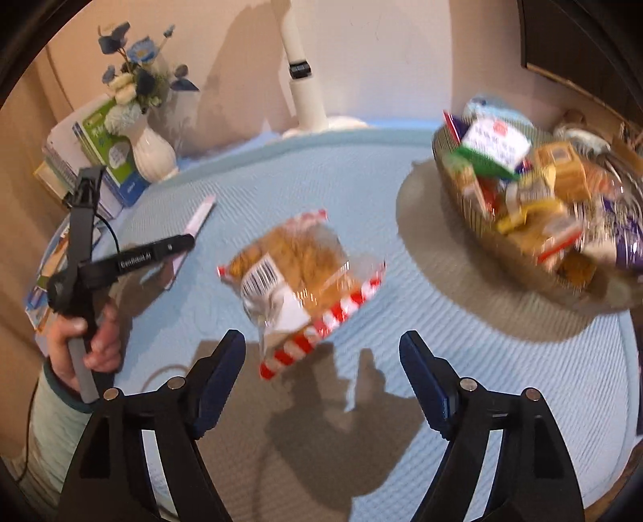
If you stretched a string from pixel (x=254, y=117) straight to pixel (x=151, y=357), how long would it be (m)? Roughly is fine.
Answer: 0.47 m.
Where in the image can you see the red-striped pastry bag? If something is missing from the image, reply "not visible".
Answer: (x=302, y=277)
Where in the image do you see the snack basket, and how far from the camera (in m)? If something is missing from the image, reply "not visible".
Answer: (x=472, y=213), 0.13 m
